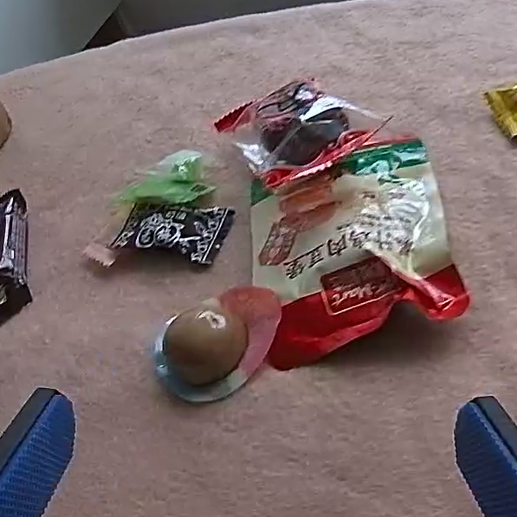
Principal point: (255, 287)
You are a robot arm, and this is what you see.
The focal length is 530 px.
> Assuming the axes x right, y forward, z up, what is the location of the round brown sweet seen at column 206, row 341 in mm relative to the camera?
-18, 174, -29
